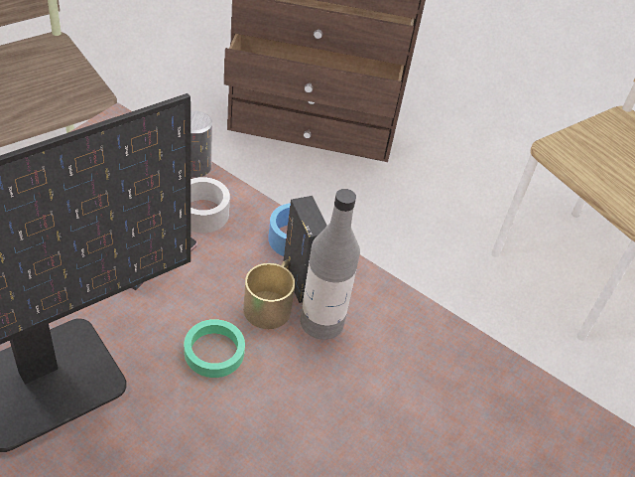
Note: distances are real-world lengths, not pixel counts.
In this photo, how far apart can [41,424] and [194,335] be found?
27.6cm

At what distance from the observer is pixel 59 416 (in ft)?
4.00

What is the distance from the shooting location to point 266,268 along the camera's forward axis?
1392mm

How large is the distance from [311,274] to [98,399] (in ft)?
1.25

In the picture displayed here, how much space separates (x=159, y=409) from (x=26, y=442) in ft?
0.66

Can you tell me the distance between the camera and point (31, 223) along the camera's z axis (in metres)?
1.02

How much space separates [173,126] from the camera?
1063 mm

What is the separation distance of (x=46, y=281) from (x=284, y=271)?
0.42 m

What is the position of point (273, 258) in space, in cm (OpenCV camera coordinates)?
(-8.1, 3.7, 149.4)

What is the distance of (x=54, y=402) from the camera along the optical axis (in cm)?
123.3

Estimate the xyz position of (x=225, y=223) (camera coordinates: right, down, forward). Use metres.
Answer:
(-0.173, -0.029, 1.540)

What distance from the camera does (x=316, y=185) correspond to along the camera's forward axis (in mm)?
2842

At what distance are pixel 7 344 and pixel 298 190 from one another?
160.6 cm

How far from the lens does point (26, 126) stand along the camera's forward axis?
7.223 ft

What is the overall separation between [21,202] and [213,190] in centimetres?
58.8

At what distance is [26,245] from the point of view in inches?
41.10

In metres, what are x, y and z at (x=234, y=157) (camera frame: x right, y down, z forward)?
(-0.293, -0.286, 2.893)

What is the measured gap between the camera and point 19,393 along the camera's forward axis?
4.060 ft
